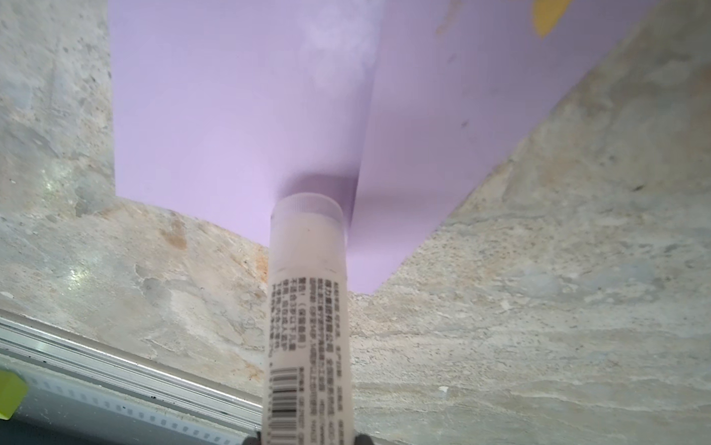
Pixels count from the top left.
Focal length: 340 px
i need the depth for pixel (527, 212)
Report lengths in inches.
4.8 in
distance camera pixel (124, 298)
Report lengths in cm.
16.8 cm
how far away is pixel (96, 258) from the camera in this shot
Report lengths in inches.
5.8 in
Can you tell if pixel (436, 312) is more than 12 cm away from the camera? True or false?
true
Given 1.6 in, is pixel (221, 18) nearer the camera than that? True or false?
false
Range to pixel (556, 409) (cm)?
20.8 cm
